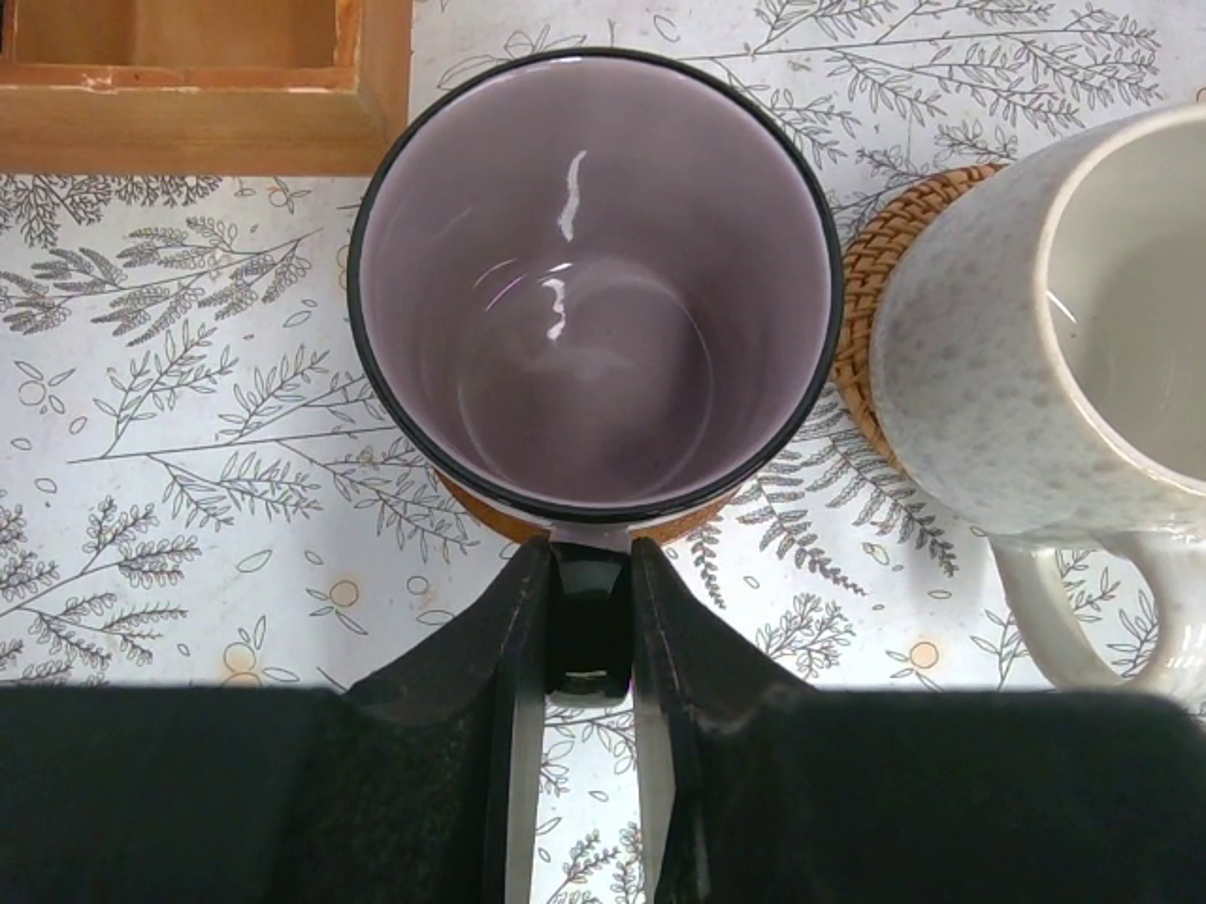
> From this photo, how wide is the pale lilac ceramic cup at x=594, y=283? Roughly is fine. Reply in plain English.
It's about 85mm across.
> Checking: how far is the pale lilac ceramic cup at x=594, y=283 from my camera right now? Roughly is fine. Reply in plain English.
Close to 180mm.
